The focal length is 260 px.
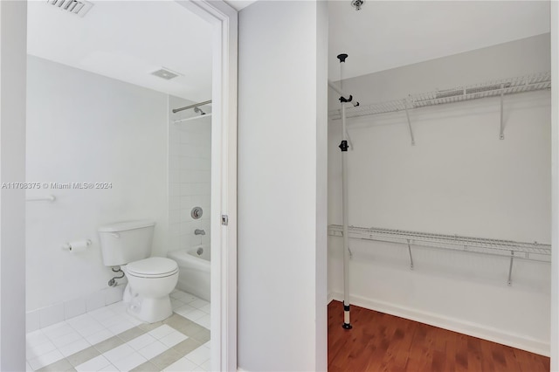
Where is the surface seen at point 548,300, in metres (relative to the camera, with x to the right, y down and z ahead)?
(1.80, 0.77, 1.71)

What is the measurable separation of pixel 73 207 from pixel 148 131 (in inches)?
38.5

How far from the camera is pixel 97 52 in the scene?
1.96 m

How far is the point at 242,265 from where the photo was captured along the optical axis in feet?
4.82

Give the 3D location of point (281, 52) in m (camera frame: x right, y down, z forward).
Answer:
(0.01, -0.69, 1.33)

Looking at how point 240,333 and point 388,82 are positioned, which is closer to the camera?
point 240,333

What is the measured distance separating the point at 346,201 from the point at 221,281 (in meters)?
1.13

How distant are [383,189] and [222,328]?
1.72m

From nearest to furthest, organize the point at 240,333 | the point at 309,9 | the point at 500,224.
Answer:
the point at 309,9
the point at 240,333
the point at 500,224

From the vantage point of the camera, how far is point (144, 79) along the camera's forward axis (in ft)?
7.98

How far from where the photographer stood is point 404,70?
222cm

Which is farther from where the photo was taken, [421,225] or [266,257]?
[421,225]

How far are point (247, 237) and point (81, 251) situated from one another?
1.73m

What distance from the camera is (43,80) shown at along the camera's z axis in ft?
6.69

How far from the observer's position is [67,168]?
216cm

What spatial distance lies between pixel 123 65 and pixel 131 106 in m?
0.47

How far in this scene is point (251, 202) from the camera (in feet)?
4.68

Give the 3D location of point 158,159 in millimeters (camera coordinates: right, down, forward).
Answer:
(-1311, -289, 2787)

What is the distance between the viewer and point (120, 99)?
2.48m

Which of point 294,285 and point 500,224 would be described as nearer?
point 294,285

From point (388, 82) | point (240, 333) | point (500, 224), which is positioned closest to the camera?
point (240, 333)

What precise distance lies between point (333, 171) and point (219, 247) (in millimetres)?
1522

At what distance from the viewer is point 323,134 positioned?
1.28 m
